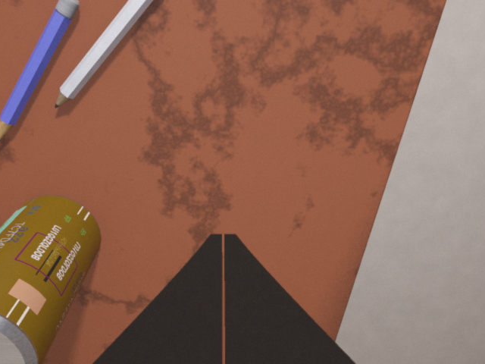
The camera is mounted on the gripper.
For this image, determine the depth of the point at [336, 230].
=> approx. 30.3 centimeters
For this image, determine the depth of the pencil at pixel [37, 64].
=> approx. 23.1 centimeters
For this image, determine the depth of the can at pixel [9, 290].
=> approx. 18.6 centimeters
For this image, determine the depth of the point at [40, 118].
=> approx. 25.4 centimeters
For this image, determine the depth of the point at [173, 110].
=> approx. 25.8 centimeters
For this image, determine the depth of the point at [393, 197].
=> approx. 126.0 centimeters
